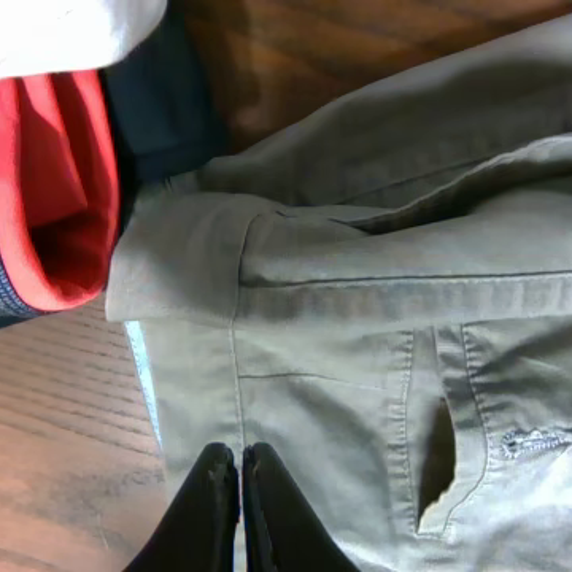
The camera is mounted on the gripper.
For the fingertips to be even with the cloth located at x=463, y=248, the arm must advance 12 cm.
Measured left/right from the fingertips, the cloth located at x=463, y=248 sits 9 cm right.
